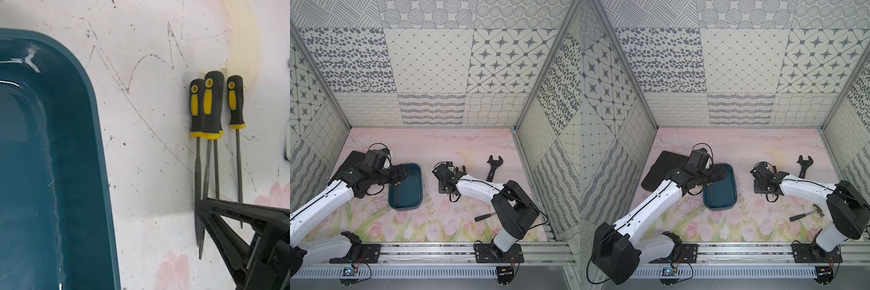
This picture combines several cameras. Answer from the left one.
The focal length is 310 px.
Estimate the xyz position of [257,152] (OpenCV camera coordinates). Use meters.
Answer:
(0.142, 0.009, 0.469)

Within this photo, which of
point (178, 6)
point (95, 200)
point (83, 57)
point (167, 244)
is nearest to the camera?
point (95, 200)

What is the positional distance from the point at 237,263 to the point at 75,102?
189 millimetres

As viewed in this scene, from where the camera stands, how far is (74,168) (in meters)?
0.246

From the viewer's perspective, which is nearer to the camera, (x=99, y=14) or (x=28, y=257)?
(x=28, y=257)

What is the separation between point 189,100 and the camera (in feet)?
1.275

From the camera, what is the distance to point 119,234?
31.1cm

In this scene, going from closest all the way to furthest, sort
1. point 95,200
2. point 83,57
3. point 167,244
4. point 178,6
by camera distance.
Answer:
point 95,200 → point 83,57 → point 167,244 → point 178,6

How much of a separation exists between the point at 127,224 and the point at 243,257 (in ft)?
0.336

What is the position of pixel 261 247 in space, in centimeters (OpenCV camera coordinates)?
(8.3, 7.2, 26.6)

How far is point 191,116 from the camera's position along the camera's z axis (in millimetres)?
389

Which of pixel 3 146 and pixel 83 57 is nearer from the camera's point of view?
pixel 3 146

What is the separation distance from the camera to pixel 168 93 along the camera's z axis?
36.7 cm

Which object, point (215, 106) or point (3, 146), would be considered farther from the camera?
point (215, 106)

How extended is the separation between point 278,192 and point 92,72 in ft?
1.063

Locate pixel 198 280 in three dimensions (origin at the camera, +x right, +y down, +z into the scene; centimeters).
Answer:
(5.4, 14.2, 37.8)

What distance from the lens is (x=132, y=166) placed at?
1.069 feet

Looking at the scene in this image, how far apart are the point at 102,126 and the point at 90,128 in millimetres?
81

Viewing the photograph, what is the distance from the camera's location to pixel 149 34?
354mm

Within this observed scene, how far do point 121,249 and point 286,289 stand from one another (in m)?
0.134

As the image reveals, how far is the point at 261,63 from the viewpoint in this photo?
1.608 ft

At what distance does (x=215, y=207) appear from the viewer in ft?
1.057

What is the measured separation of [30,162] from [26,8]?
12.7cm
